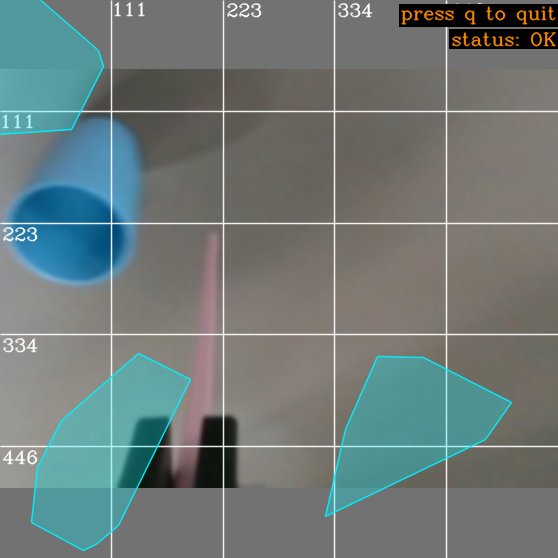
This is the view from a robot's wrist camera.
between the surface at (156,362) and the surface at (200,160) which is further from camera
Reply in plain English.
The surface at (156,362), it's more distant.
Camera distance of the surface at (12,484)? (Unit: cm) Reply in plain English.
76.1 centimeters.
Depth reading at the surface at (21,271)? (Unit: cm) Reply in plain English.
About 57.0 centimeters from the camera.
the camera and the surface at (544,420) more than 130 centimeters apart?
no
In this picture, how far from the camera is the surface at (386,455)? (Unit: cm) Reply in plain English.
I'd say 73.9 centimeters.
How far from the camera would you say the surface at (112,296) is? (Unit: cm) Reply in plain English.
The depth is 59.1 centimeters.
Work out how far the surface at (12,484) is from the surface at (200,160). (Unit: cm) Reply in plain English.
Approximately 45.2 centimeters.
